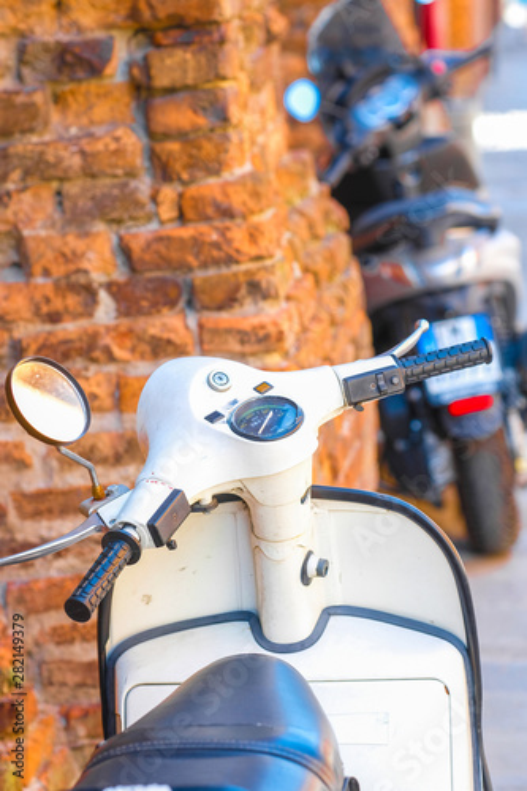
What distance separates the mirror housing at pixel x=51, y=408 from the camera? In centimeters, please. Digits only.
194.1
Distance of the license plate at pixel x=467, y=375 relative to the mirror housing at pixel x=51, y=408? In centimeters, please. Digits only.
165.5
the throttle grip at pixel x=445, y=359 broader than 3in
Nope.
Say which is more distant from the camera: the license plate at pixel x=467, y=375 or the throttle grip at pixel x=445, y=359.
license plate
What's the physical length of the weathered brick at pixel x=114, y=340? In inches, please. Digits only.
10.9
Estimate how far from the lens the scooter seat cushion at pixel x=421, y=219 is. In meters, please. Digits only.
3.528
